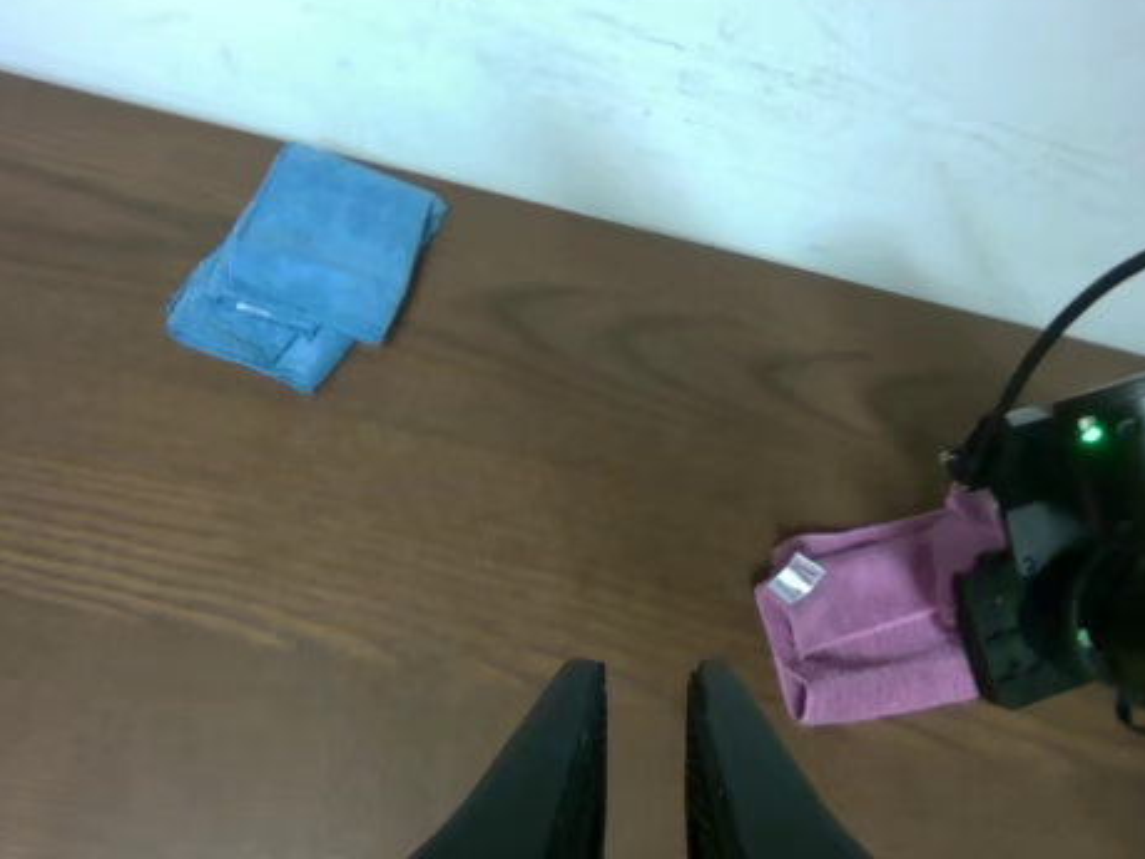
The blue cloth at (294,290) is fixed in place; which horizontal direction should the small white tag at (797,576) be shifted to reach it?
left
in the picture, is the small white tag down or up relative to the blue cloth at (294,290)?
down
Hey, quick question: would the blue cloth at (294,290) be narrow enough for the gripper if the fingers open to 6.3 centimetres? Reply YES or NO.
NO
